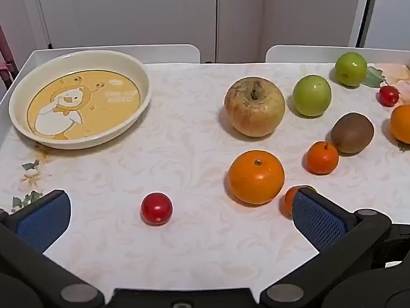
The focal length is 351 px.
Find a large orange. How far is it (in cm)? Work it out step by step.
Position in the image: (255, 176)
Edge pixels: (244, 204), (267, 151)
Apparent span = √((267 − 244)² + (204 − 151)²) = 58 px
Physical span ≈ 5.8 cm
Distance = focal length × physical span / apparent span = 351 × 5.8 / 58 = 35.1 cm
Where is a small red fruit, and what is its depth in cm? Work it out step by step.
Position in the image: (157, 208)
Edge pixels: (154, 225), (158, 192)
Apparent span = √((158 − 154)² + (225 − 192)²) = 33 px
Physical span ≈ 3.4 cm
Distance = focal length × physical span / apparent span = 351 × 3.4 / 33 = 36.2 cm
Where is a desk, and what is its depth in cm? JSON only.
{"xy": [187, 248], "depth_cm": 31.9}
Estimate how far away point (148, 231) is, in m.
0.335
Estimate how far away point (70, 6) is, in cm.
141.2
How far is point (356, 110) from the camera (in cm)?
45.4
